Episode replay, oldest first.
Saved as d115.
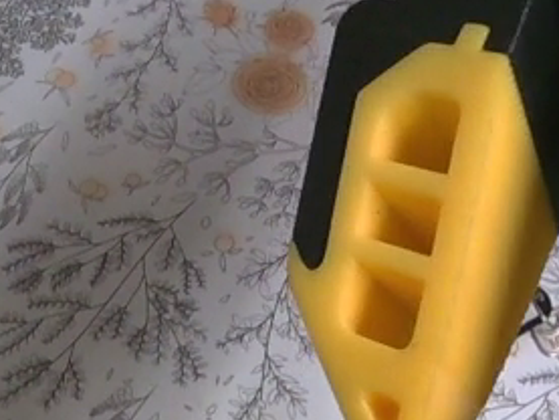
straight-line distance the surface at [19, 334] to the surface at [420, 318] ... 27.3 cm
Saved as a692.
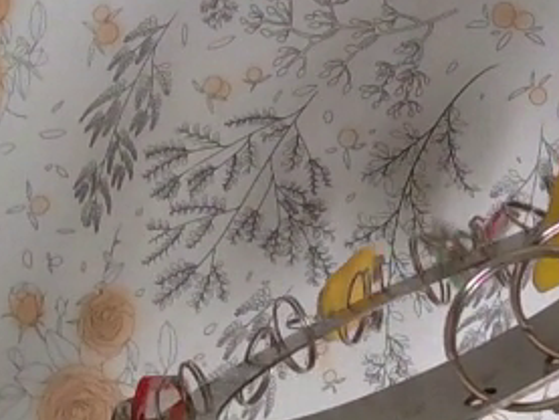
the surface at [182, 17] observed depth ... 39.0 cm
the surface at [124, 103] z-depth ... 38.5 cm
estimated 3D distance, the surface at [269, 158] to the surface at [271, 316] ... 7.3 cm
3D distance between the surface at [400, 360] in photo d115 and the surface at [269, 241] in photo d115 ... 26.7 cm
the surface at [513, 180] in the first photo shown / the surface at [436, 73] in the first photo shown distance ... 2.0 cm
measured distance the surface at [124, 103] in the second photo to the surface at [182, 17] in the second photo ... 5.1 cm
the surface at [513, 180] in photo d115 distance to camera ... 11.1 cm
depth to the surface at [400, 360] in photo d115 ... 10.2 cm
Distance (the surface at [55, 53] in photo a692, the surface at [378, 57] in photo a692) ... 15.8 cm
